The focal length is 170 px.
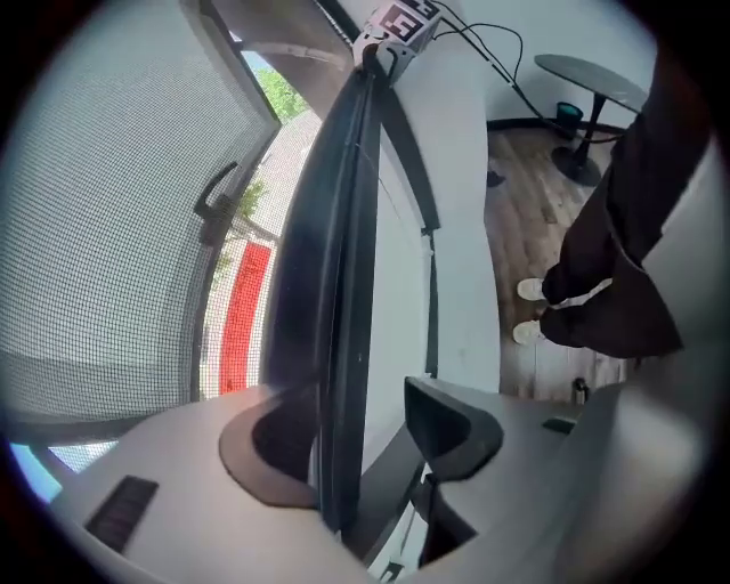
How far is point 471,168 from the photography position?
1.850 ft

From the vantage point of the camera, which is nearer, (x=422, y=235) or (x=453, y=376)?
(x=453, y=376)

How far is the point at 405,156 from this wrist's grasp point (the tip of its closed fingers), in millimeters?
724

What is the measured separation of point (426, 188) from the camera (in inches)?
27.37

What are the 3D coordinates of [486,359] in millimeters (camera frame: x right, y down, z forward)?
(580, 337, 704)

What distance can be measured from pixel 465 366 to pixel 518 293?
0.46 meters

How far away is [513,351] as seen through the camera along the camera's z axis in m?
0.67

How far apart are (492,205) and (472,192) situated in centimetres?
32.9

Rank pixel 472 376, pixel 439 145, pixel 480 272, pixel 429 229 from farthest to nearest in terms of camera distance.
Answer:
pixel 429 229 → pixel 480 272 → pixel 472 376 → pixel 439 145

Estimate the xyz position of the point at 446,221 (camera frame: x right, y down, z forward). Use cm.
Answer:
(45.8, -39.2, 89.9)

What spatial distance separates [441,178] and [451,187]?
74mm

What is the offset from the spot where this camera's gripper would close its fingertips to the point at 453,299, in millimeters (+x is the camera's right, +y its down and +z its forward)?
(447, -6, 737)

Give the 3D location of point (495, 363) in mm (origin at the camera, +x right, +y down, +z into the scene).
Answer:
(622, 352, 683)

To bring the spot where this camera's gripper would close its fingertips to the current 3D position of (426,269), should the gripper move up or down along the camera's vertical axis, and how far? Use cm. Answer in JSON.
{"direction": "up", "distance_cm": 16.8}

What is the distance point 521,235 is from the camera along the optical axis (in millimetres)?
761

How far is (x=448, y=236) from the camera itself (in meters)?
0.93

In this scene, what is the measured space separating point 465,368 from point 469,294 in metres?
0.37

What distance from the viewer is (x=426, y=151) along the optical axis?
52.2 cm

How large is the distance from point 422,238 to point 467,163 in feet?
1.57

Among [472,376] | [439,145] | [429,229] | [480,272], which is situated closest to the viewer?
[439,145]

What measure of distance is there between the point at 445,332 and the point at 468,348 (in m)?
0.14

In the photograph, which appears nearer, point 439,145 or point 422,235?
point 439,145

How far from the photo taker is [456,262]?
88.1 centimetres

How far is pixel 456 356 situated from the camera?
2.521 ft

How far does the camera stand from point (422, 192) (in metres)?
0.71

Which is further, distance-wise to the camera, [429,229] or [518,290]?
[429,229]
